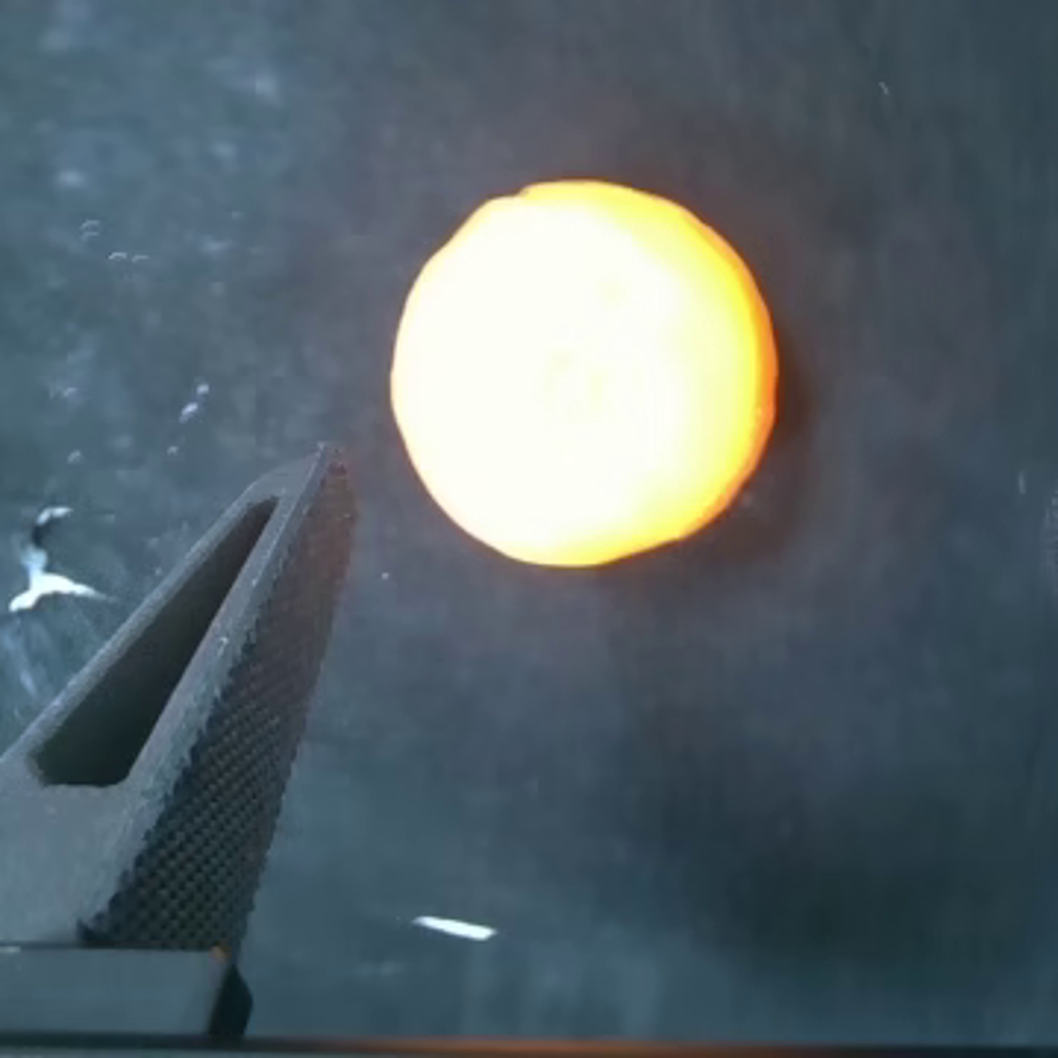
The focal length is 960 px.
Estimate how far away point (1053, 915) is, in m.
0.238
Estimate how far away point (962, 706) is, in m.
0.228
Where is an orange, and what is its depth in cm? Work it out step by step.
Location: (583, 371)
Opposite edges: (392, 374), (774, 374)
Apparent span = 774 - 392 = 382 px
True span ≈ 7.0 cm
Depth = focal length × true span / apparent span = 960 × 7.0 / 382 = 17.6 cm
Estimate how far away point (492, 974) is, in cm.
25.2
